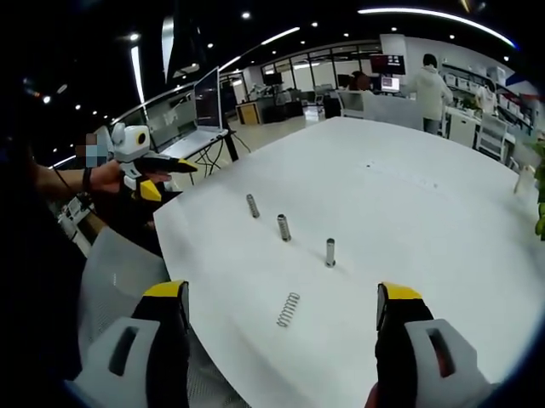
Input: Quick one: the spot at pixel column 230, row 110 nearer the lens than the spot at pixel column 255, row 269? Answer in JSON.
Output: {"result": false}
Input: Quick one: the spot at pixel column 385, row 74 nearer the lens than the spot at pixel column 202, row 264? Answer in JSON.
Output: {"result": false}
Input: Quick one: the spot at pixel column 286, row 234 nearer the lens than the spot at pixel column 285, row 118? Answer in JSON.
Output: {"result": true}
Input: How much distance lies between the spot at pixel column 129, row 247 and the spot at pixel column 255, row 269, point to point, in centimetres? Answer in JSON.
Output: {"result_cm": 29}
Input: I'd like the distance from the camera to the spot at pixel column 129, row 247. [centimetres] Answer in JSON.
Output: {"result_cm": 29}
